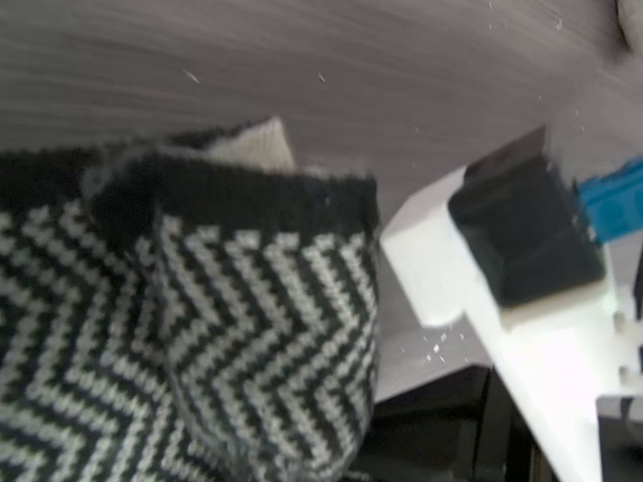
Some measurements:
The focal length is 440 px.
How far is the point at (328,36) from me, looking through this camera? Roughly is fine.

approx. 0.22 m

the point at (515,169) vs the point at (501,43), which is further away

the point at (501,43)

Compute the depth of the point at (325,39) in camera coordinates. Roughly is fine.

approx. 0.21 m

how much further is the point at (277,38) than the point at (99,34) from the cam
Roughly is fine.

approx. 0.04 m

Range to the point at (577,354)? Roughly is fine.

approx. 0.11 m

